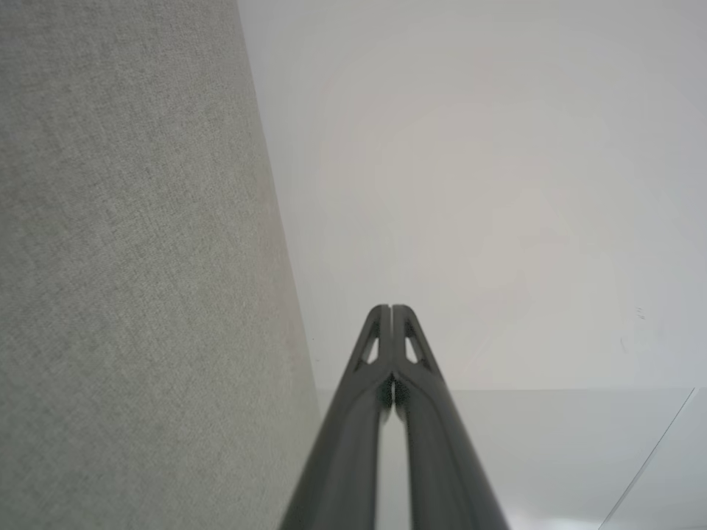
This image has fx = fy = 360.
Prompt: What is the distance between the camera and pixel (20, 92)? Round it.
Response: 13 centimeters.

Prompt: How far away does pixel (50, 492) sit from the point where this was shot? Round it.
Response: 15 centimeters.

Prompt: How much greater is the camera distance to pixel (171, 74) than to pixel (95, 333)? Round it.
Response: 5 centimeters.

